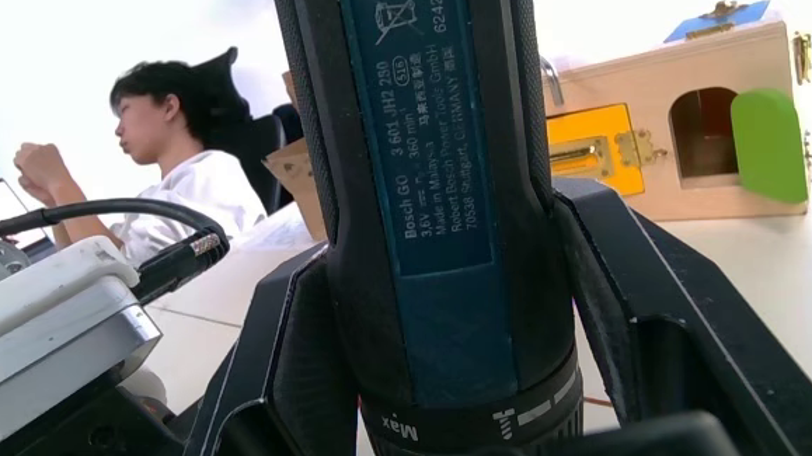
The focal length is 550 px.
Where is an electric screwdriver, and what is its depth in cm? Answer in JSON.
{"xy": [403, 2], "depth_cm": 6.5}
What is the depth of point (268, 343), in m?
0.071
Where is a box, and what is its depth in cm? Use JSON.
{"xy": [291, 163], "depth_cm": 69.8}
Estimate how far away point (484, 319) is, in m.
0.076
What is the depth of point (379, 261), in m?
0.075
